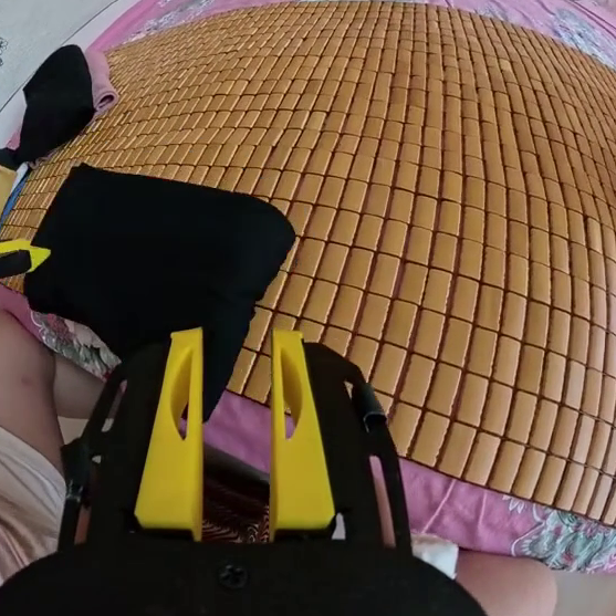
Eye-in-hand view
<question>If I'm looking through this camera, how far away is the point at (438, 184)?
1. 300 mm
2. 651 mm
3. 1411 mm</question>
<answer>1</answer>
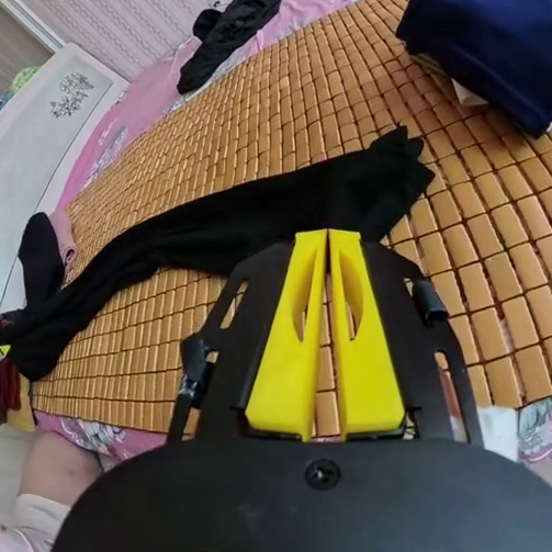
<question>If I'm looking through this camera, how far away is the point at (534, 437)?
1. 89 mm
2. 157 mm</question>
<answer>2</answer>
